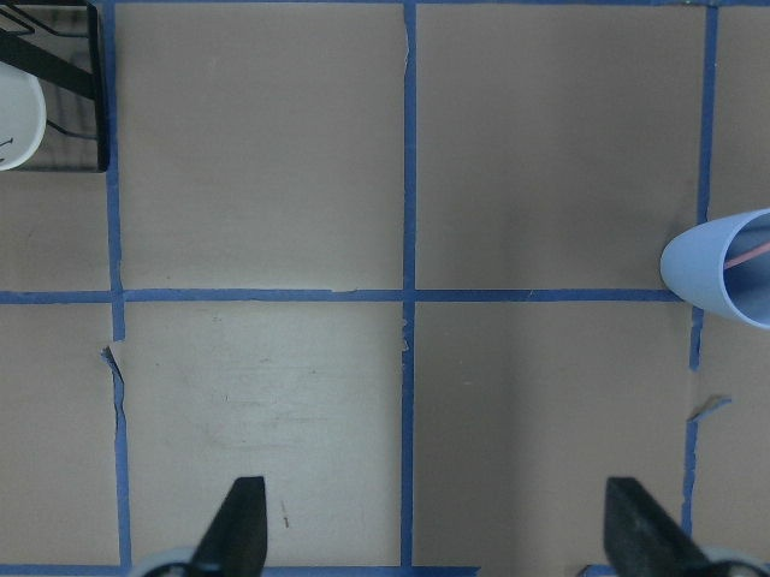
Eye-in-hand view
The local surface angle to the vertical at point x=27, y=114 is 7°.
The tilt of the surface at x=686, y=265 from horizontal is 83°.
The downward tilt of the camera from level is 86°.
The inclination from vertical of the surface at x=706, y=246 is 8°.
